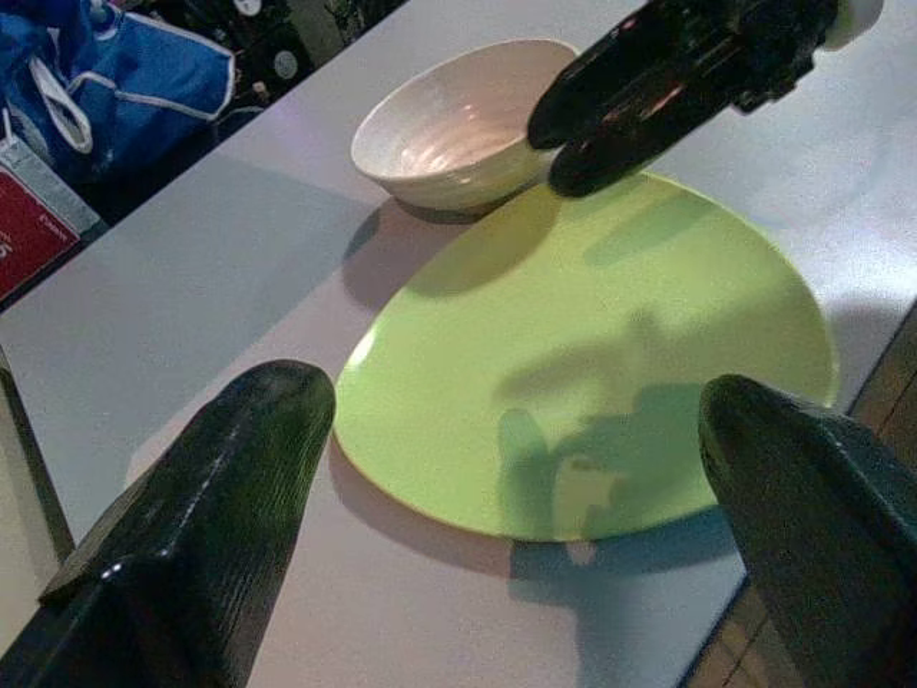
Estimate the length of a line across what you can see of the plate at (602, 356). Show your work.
Physical size ≈ 20.5 cm
Edge pixels: (421, 512), (754, 226)
Size in the image = √((754 - 421)² + (512 - 226)²) = 439 px
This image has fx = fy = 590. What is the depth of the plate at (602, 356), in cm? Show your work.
Distance from the camera = focal length · physical size / size in the image = 590 · 20.5 / 439 = 27.6 cm
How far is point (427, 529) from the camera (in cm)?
24.6
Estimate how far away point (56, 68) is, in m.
0.705
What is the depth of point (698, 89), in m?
0.192
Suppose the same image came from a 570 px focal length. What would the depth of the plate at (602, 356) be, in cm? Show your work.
Distance from the camera = focal length · physical size / size in the image = 570 · 20.5 / 439 = 26.6 cm
